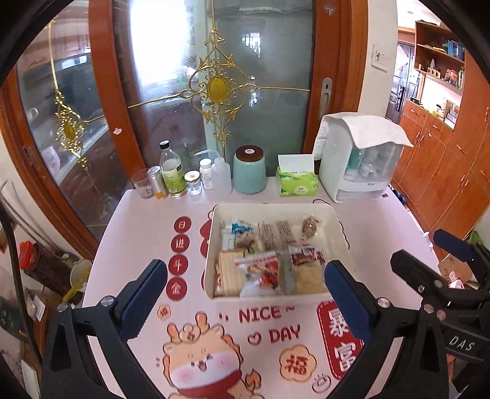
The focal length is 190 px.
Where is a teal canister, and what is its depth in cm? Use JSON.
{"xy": [249, 160], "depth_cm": 54.2}
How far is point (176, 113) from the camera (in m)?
0.511
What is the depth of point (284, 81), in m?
0.474
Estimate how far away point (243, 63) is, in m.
0.426
